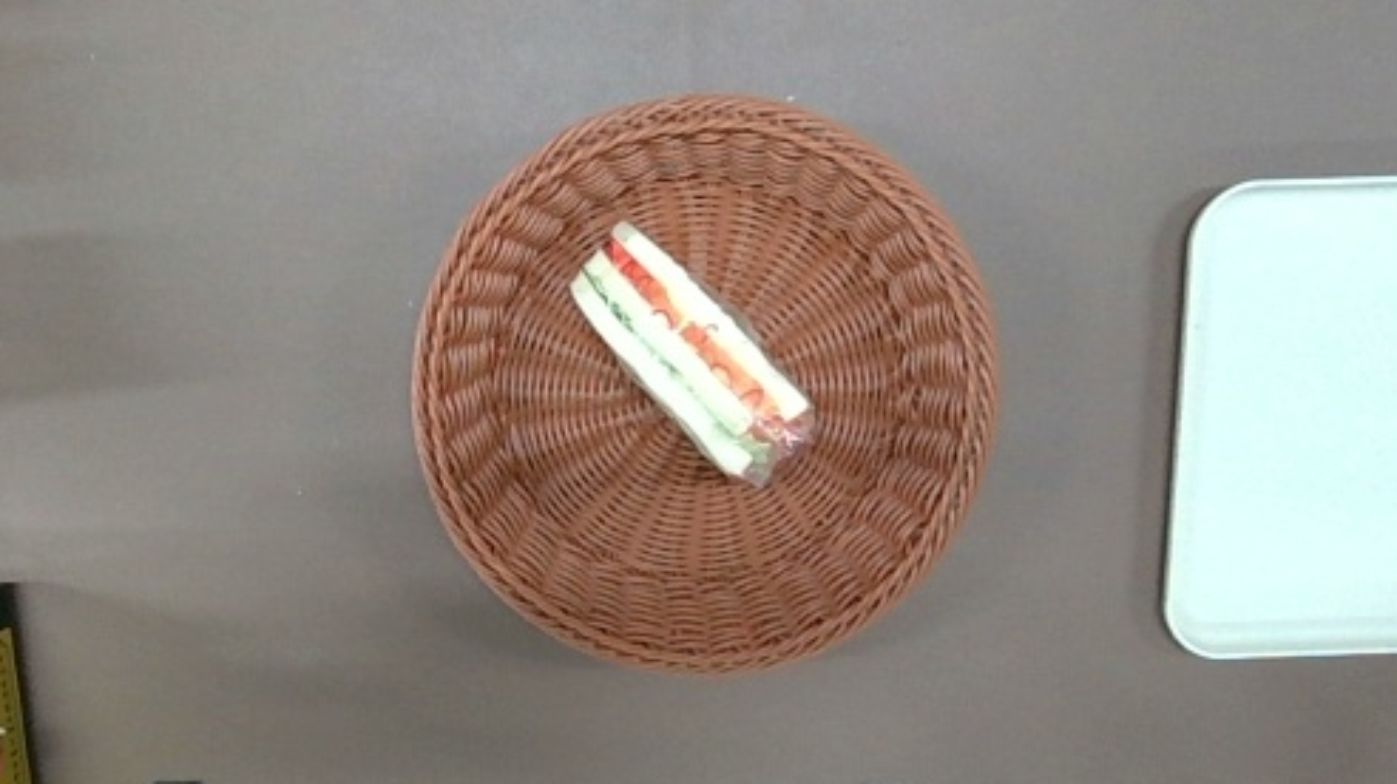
Between the tray @ (1350,384) and the reddish-brown woven basket @ (574,492), what's the distance? Tell me briefly.
Answer:
Straight line: 0.43 m.
Find the true width of the reddish-brown woven basket @ (574,492). Tell me briefly.
Answer:
Maybe 0.29 m.
Looking at this photo, what's the depth of the tray @ (1350,384)? Tell me briefly.
Answer:
It's roughly 0.60 m from the lens.
Guess how far the reddish-brown woven basket @ (574,492) is from the lens. Tell me briefly.
Answer:
About 0.60 m from the camera.
